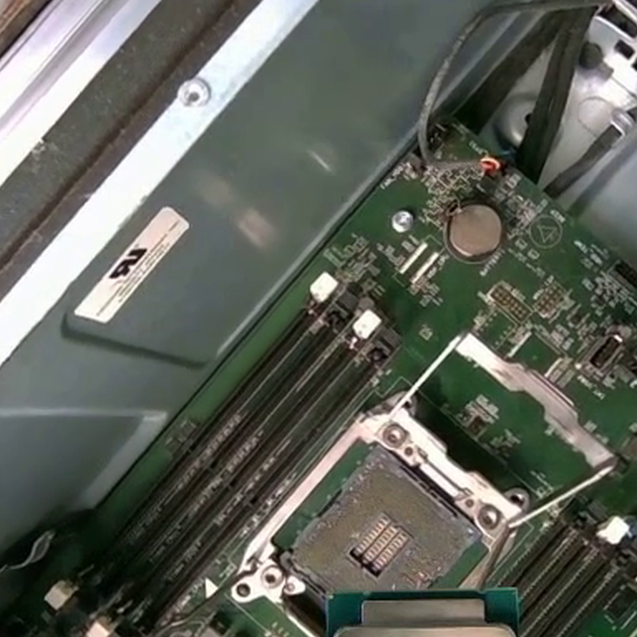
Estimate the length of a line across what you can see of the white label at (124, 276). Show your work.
Actual size: about 3.0 cm
Edge pixels: (90, 318), (176, 215)
Apparent size = sqrt((176 - 90)^2 + (318 - 215)^2) = 134 px
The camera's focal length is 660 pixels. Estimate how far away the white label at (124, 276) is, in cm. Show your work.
Depth = focal length * actual size / apparent size = 660 * 3.0 / 134 = 14.8 cm
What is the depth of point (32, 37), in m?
0.278
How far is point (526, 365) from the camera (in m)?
0.250
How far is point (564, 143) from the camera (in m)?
0.269
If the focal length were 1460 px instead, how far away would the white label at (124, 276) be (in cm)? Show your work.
Depth = focal length * actual size / apparent size = 1460 * 3.0 / 134 = 32.7 cm
